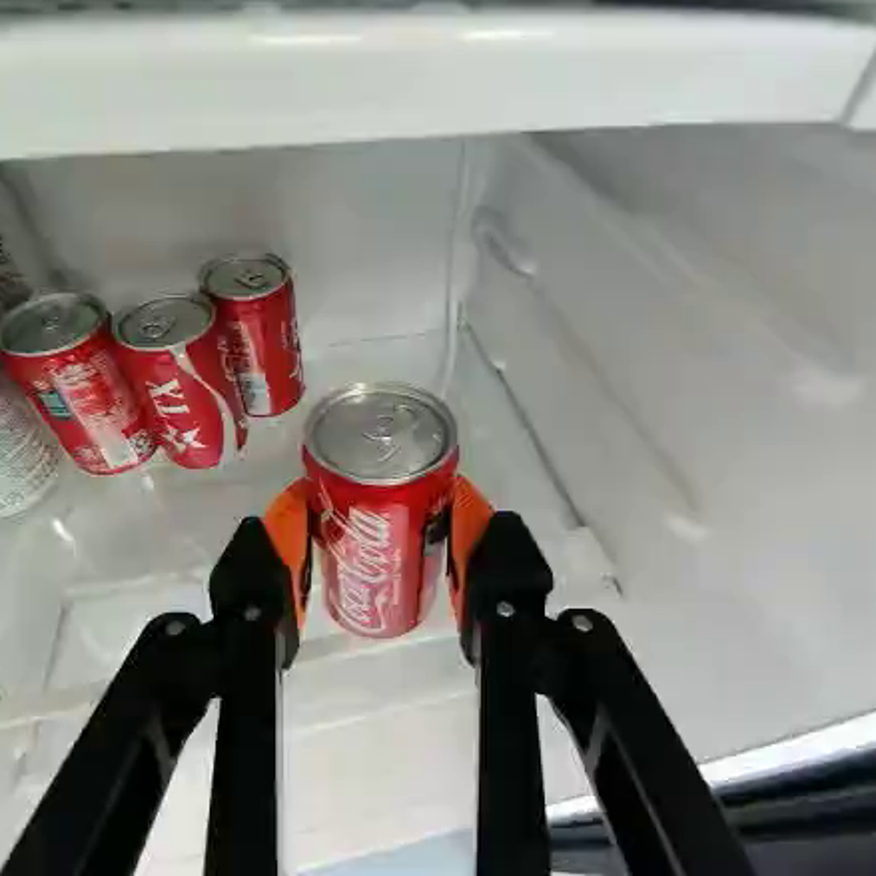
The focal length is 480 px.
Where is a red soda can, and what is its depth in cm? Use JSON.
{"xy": [248, 286], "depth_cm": 28.6}
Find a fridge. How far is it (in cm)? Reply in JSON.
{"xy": [643, 186], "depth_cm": 20.9}
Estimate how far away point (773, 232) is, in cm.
15.6
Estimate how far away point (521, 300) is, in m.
0.332
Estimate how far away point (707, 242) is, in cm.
18.2
